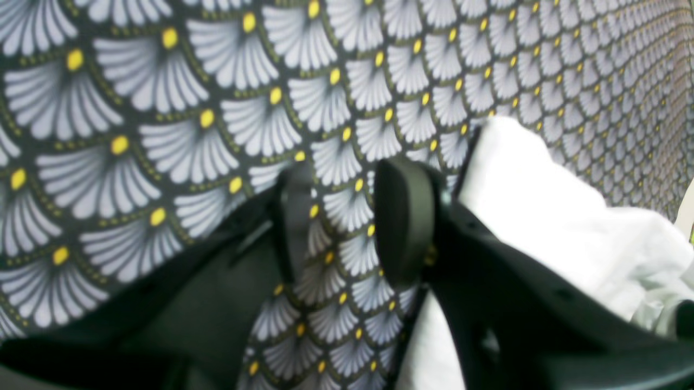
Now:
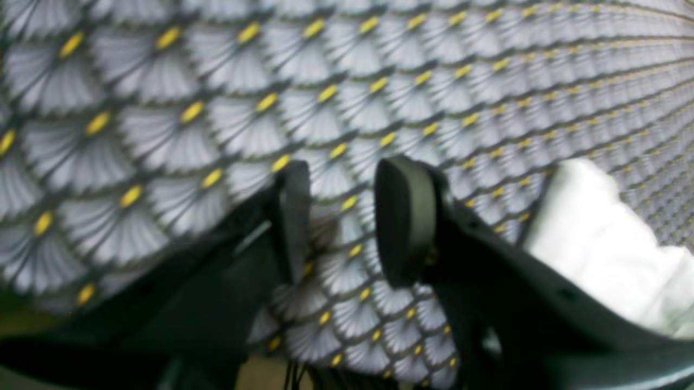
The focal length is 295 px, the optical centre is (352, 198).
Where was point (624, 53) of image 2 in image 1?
out of view
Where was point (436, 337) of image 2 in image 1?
[346, 344]
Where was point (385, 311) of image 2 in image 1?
[263, 333]
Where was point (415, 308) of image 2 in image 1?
[308, 320]
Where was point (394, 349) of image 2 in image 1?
[289, 371]
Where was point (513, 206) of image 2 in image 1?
hidden
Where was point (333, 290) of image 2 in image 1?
hidden
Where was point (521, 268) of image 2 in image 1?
on the gripper
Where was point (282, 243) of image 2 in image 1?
on the gripper
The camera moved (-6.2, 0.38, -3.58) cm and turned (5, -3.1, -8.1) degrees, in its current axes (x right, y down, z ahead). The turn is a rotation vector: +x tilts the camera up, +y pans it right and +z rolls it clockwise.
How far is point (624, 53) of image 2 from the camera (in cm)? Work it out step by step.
In image 1: out of view, so can't triangulate
Estimated depth ≈ 23.2 cm
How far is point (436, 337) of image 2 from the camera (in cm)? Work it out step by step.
In image 1: (346, 344)
Lens distortion: small
With the camera's turn undone = (346, 344) rotated by (-5, 3.1, 8.1) degrees = (339, 376)
Disparity in x = 339 − 436 = -97 px
Pixels from centre = 339 − 352 = -13 px
Depth = (focal length × move right − pixels from centre × move ahead) ÷ disparity = (295 × (-6.2) − (-13) × (-3.58)) ÷ (-97) = (-1829 − 46.54) ÷ (-97) = -1875.54 ÷ (-97) = 19.3 cm
